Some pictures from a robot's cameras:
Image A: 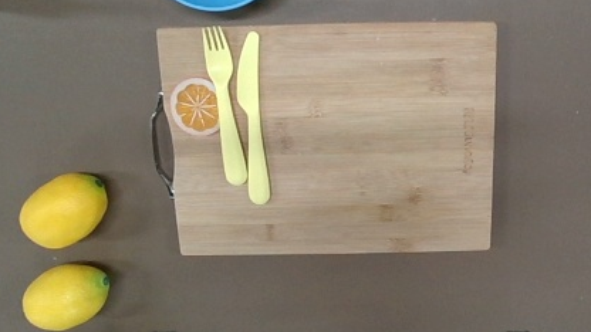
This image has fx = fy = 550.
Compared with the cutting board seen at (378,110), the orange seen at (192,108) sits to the left in the photo.
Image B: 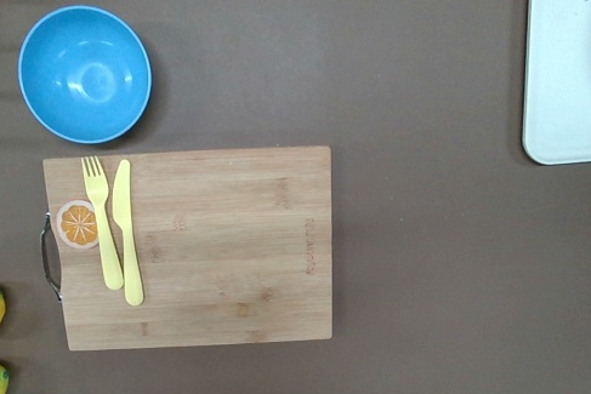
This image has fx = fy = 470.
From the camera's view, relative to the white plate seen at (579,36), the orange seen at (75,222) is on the left.
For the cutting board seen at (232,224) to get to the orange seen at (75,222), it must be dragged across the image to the left.
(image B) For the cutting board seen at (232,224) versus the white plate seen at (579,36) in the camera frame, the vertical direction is down.
